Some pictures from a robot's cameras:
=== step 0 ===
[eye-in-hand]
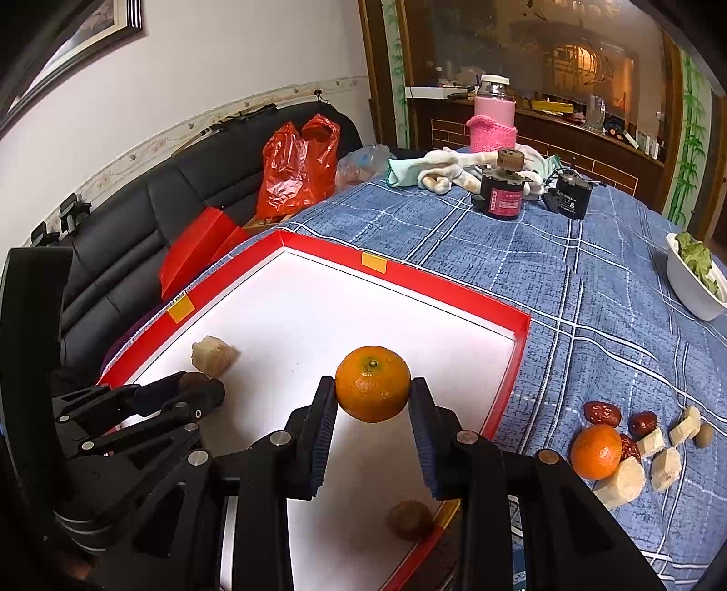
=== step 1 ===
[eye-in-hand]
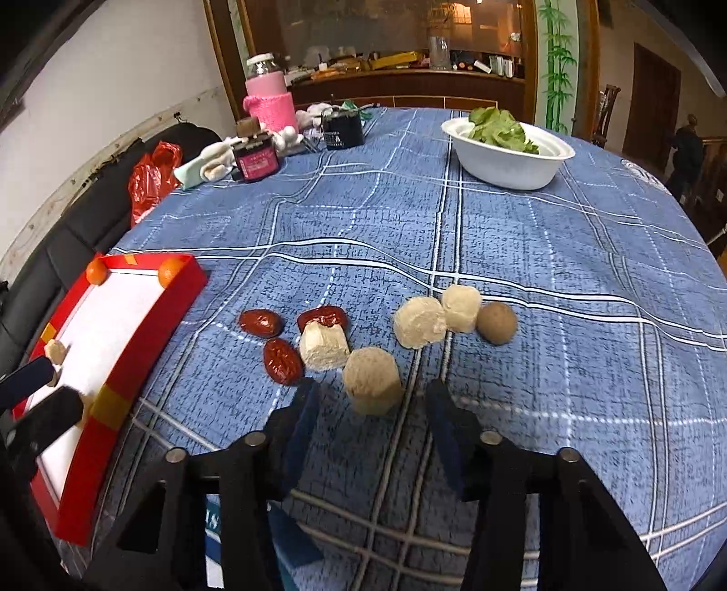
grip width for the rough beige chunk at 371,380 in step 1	25 mm
